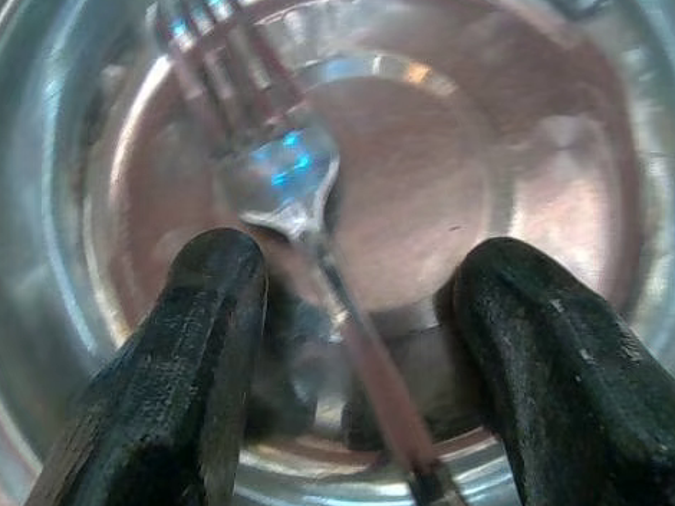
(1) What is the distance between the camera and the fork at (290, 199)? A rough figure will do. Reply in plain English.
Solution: 115 mm from the camera.
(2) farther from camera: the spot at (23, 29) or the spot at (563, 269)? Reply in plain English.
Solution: The spot at (23, 29) is further away.
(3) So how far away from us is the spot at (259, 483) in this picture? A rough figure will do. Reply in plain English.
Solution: That's 104 mm.
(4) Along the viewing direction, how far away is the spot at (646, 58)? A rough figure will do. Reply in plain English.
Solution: It's 120 mm away.
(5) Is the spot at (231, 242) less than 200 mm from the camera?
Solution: yep
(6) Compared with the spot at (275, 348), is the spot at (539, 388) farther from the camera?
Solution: nope
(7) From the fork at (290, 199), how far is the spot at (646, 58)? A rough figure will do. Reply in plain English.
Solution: It comes to 80 mm.
